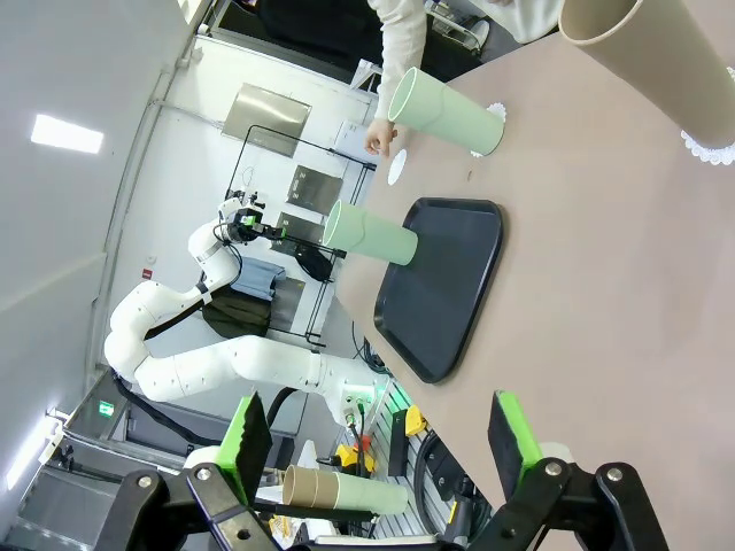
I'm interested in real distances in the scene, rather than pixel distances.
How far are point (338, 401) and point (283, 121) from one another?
373.9 centimetres

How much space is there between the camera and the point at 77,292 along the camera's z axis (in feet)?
10.31

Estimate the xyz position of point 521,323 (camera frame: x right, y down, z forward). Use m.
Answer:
(0.162, 0.040, 0.434)

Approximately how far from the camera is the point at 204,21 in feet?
11.73

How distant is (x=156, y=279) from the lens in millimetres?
4023

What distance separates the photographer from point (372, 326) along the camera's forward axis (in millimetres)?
856

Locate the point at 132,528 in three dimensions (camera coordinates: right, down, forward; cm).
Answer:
(-5.8, 5.8, 7.6)

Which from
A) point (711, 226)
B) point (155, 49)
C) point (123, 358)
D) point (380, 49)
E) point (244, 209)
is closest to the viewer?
point (711, 226)

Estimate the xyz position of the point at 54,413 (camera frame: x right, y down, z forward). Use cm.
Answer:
(-294.9, 118.0, 293.4)

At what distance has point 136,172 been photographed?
359.8 centimetres

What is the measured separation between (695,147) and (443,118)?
35.1 centimetres

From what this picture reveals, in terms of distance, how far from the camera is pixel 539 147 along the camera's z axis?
479 millimetres

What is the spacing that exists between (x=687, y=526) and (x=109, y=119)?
12.107 ft

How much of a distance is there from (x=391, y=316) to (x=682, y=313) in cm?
55.5

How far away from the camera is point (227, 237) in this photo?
107.6 cm

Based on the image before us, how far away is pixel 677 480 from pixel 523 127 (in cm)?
47.2

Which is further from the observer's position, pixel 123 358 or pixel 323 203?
pixel 323 203

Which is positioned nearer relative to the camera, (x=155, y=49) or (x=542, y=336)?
(x=542, y=336)

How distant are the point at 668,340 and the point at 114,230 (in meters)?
4.42

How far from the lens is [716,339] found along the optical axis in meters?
0.22

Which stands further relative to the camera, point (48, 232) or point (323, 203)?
point (323, 203)

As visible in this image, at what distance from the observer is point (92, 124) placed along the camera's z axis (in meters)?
2.41

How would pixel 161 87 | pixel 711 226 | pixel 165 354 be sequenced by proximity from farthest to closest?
pixel 165 354 → pixel 161 87 → pixel 711 226
